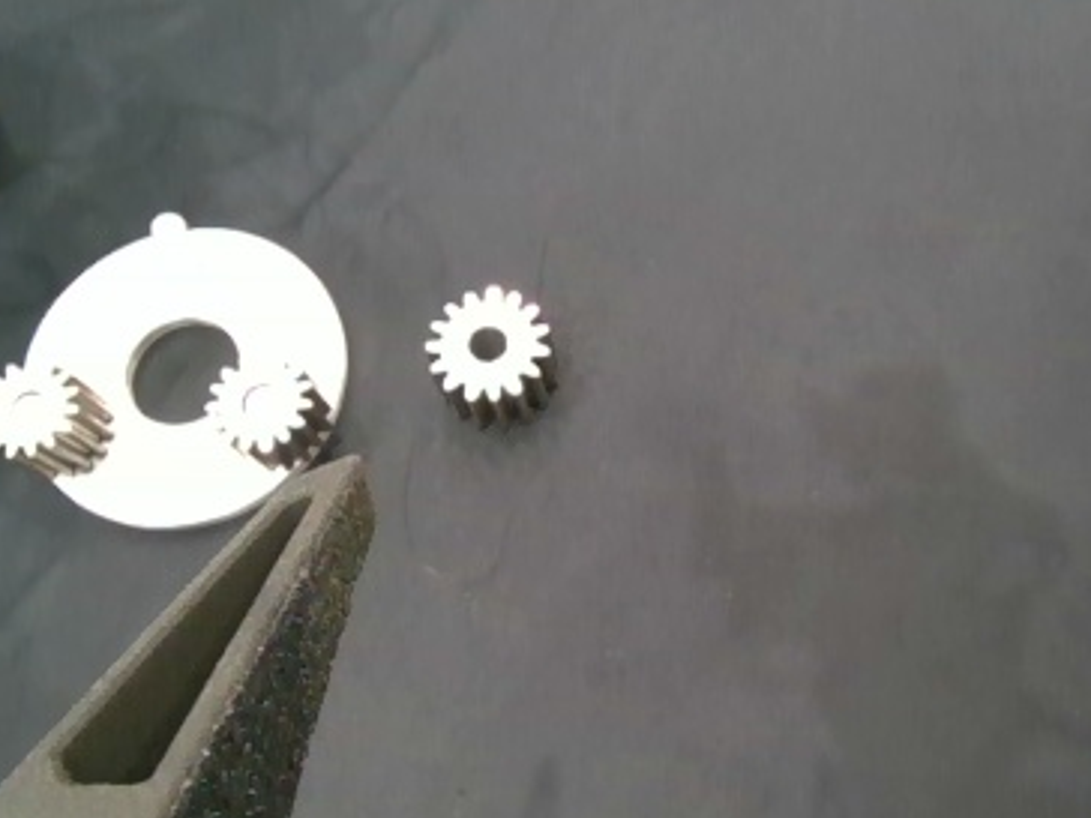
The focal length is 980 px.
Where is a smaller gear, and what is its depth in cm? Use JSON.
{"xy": [40, 414], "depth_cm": 37.6}
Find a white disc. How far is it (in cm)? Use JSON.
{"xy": [196, 277], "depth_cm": 42.3}
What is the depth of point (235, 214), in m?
0.440
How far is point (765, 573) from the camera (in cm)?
39.3
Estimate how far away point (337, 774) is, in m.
0.374
